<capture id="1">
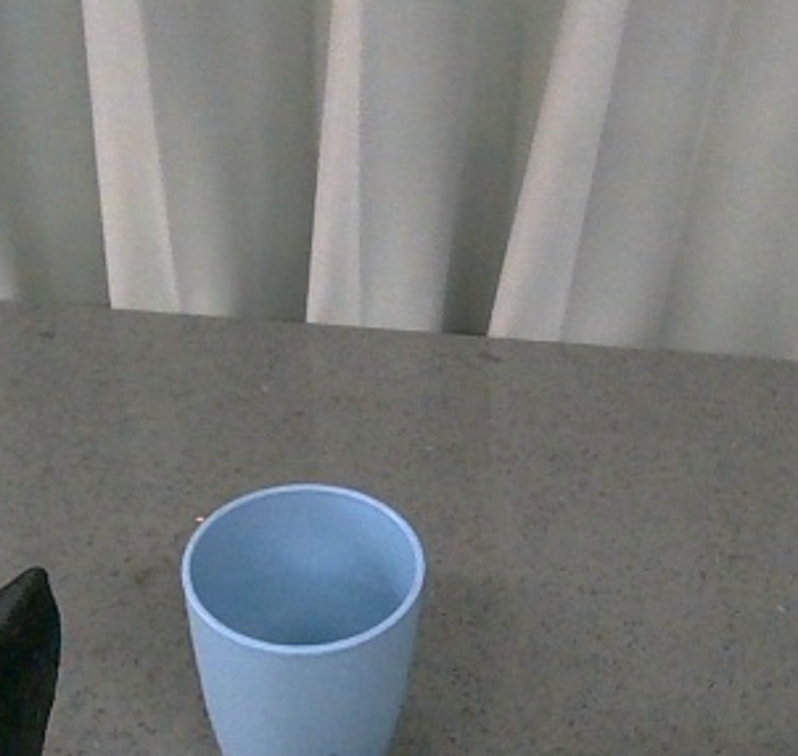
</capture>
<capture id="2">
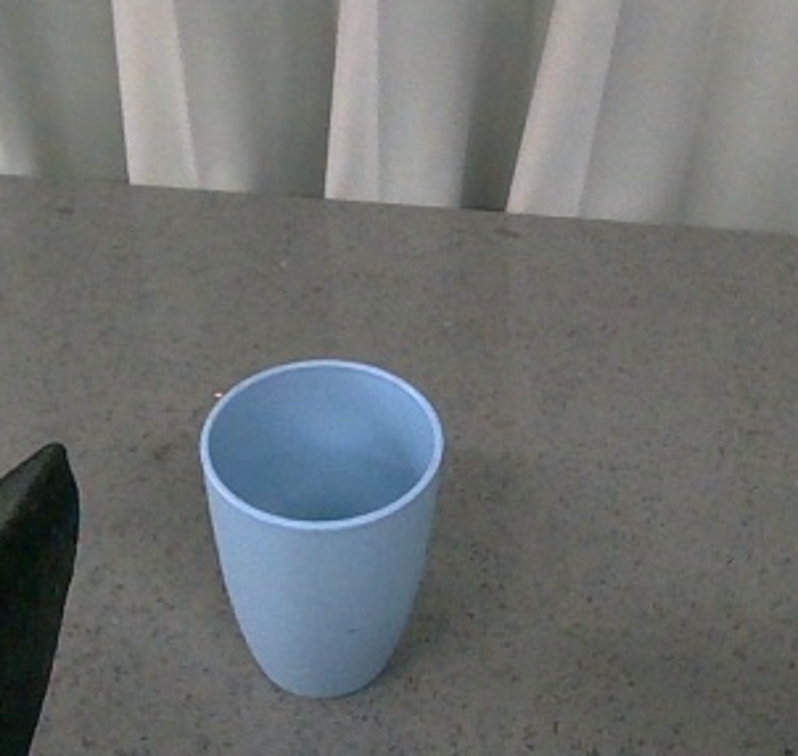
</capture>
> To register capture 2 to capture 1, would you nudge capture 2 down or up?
down
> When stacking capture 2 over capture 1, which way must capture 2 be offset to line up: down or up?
down
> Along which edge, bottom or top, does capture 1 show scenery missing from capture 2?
top
